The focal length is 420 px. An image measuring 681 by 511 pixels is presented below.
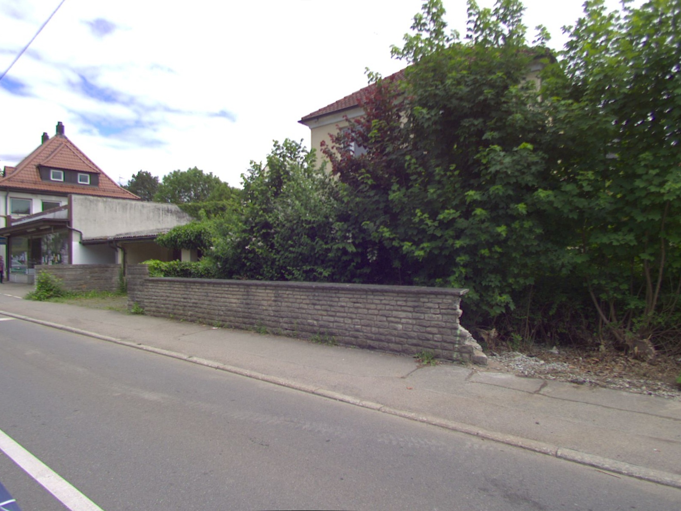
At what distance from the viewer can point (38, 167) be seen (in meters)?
31.9

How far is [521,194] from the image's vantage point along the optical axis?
6.68 metres

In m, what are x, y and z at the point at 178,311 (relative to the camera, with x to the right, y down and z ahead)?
(-3.81, 1.27, 9.69)

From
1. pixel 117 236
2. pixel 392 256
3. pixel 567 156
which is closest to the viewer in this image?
pixel 567 156

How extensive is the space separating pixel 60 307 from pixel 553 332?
1351 cm

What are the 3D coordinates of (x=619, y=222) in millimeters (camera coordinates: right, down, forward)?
(4349, -494, 6994)

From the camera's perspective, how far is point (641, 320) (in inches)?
281

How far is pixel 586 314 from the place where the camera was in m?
7.80

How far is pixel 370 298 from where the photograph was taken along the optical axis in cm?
671

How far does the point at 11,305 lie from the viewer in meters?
13.6

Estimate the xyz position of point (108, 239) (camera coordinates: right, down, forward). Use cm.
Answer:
(-999, -65, 1755)

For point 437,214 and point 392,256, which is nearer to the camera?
point 437,214

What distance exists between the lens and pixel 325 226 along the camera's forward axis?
8.35m

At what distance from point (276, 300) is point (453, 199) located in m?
3.58

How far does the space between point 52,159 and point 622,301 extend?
38.8 metres

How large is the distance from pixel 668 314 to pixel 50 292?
18.2 meters

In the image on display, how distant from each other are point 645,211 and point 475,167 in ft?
7.84

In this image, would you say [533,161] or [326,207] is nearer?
[533,161]

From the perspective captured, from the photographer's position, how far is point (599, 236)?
258 inches

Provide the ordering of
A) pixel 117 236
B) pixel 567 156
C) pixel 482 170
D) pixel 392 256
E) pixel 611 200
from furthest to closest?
pixel 117 236, pixel 392 256, pixel 482 170, pixel 567 156, pixel 611 200

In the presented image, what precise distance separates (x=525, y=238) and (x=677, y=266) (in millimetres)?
2148

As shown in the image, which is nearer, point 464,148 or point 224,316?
point 464,148

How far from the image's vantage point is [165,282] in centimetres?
997
